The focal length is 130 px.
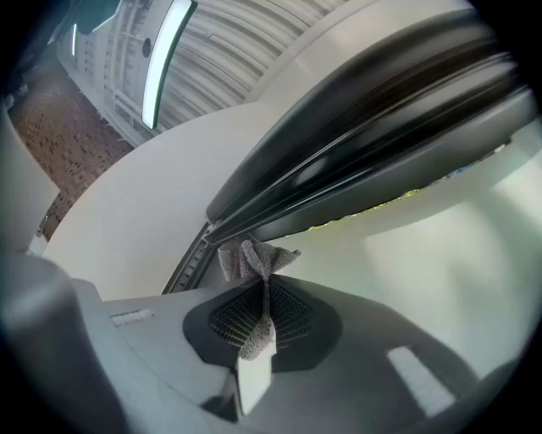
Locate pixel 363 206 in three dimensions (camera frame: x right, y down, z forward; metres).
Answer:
(0.091, -0.008, 0.109)

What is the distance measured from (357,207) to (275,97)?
103.0cm

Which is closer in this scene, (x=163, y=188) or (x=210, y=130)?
(x=163, y=188)

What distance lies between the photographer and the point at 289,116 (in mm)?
88

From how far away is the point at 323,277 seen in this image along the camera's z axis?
0.110 m

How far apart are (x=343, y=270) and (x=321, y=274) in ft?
0.073

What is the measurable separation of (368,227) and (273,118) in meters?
1.031

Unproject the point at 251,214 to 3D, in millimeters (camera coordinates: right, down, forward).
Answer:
(-19, 0, 126)

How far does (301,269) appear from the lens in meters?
0.134

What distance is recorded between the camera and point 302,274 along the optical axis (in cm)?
12.9

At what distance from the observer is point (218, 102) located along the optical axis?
1109mm

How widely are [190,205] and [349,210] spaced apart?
0.334m

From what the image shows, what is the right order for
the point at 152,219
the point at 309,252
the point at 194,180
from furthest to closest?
the point at 194,180
the point at 152,219
the point at 309,252

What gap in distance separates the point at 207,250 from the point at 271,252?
0.140 m

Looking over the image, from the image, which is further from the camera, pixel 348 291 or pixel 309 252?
pixel 309 252

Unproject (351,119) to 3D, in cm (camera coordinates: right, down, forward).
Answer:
(5.3, -6.3, 6.4)

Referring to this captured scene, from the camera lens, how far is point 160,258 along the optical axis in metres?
0.211

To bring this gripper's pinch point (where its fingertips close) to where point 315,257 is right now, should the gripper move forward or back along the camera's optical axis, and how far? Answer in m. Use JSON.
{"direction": "forward", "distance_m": 0.024}

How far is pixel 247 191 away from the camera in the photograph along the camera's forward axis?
0.144m

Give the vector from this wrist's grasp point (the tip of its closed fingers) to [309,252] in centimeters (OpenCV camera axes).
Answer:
(5.2, -1.0, 3.4)

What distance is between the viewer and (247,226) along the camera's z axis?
13.5cm

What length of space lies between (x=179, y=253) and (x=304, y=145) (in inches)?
11.94

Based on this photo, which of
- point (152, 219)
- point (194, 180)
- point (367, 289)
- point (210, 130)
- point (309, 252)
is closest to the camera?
point (367, 289)

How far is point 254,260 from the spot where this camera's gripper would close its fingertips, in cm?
1.5

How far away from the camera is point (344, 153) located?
6.6 cm

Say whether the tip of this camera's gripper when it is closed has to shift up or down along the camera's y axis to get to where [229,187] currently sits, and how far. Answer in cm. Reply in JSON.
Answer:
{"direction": "up", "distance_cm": 8.9}

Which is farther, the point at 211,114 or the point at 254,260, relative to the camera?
the point at 211,114
